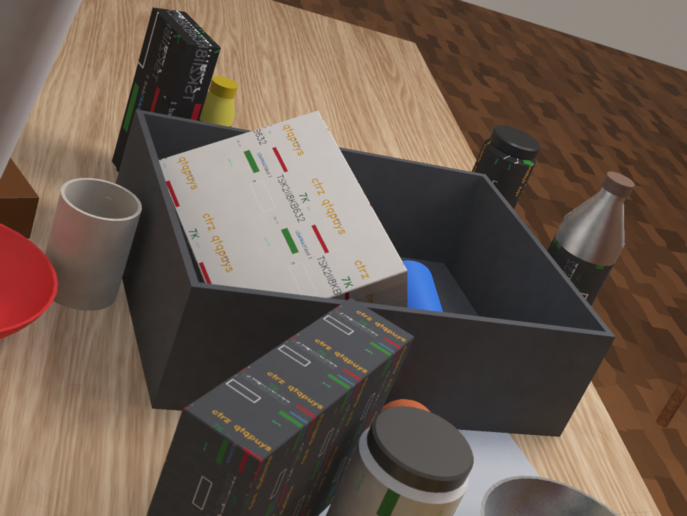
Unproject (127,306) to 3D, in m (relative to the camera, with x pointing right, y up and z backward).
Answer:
(-0.195, -0.043, -0.982)

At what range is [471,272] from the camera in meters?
1.208

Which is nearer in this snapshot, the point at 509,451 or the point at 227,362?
the point at 227,362

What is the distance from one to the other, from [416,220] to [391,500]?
52.5 centimetres

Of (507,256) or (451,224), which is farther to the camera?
(451,224)

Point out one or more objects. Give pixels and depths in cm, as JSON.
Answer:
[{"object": "mug", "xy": [91, 241], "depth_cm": 91.9}, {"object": "box", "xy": [283, 422], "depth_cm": 65.9}]

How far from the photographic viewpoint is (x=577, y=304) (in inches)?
40.57

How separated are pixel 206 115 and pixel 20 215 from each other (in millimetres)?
283

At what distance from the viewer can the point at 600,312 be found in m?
2.974

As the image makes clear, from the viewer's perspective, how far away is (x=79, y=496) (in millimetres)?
766

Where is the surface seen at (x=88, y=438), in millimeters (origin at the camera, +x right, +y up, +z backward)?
(-192, -135, -819)

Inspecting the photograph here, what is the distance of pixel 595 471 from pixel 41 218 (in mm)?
579

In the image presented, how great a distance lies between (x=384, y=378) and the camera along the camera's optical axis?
2.569 ft

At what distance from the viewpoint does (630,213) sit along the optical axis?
370.5cm

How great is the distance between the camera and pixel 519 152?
1248 millimetres

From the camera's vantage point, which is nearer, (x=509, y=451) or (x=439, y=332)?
(x=439, y=332)

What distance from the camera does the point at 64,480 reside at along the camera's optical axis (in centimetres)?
77.4

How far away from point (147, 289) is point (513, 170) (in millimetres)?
504
